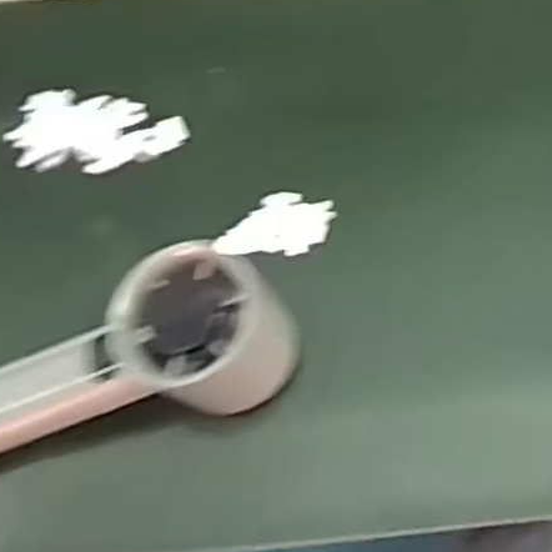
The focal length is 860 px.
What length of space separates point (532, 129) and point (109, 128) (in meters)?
0.22

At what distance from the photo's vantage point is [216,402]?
358mm

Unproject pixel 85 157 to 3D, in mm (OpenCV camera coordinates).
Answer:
(-93, -60, 436)

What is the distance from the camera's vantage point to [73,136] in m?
0.44

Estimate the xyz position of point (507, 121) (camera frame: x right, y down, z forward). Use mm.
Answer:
(127, -85, 453)

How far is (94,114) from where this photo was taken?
17.44 inches

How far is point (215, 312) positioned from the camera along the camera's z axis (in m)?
0.33

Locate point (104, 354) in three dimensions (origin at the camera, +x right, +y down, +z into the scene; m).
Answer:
(-0.064, 0.029, 0.344)

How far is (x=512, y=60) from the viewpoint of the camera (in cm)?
44.7

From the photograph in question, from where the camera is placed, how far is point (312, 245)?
1.303 feet

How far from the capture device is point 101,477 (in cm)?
40.1

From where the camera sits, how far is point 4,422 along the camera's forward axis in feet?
1.18

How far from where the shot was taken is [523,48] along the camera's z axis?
1.461 feet
